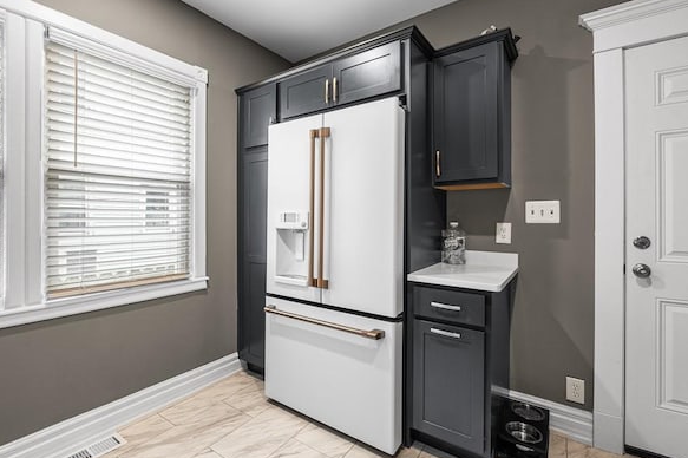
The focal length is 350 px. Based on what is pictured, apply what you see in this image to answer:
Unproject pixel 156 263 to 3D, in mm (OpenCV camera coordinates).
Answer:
(-1283, 237, 2354)

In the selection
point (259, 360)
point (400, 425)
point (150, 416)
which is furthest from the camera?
point (259, 360)

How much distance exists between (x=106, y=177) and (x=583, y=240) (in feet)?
9.23

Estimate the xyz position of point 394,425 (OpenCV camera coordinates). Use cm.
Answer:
(26, 101, 183)

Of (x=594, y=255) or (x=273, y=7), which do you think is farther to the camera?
(x=273, y=7)

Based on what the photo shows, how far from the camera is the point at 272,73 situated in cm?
319

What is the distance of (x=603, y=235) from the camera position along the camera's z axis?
6.33 feet

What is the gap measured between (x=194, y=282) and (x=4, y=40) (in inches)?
66.0

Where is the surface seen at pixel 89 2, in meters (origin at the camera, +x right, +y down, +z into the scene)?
(-1.47, -1.30, 1.95)

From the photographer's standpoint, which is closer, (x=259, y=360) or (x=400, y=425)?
(x=400, y=425)

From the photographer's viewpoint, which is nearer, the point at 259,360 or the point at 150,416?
the point at 150,416

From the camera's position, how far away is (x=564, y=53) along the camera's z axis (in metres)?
2.04

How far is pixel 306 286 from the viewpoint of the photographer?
2.12 m

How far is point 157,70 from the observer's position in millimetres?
2272

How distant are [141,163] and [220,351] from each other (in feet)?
4.97

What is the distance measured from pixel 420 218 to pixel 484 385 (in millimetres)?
896

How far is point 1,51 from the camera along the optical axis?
1.66 meters

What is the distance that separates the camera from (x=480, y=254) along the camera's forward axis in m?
2.31

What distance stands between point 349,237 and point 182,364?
157 cm

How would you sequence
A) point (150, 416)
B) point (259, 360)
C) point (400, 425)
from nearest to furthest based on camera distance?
point (400, 425) < point (150, 416) < point (259, 360)

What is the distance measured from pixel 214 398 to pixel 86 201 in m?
1.53

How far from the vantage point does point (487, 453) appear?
5.58 feet

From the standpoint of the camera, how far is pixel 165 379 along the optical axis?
2.37 meters
